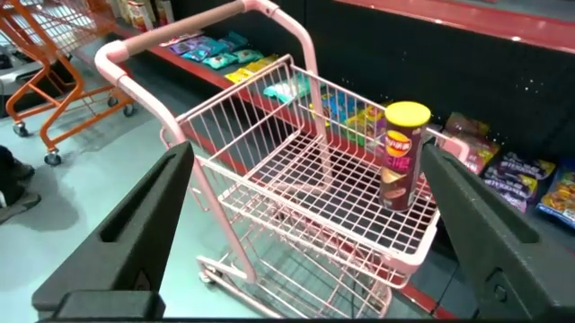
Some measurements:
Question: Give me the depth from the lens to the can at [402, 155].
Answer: Somewhere near 49.4 cm.

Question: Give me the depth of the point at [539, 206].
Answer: Somewhere near 66.9 cm.

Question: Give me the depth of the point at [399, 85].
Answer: Somewhere near 100.0 cm.

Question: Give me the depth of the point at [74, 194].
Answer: Somewhere near 154.9 cm.

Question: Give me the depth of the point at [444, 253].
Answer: Somewhere near 104.3 cm.

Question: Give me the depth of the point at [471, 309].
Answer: Somewhere near 92.0 cm.

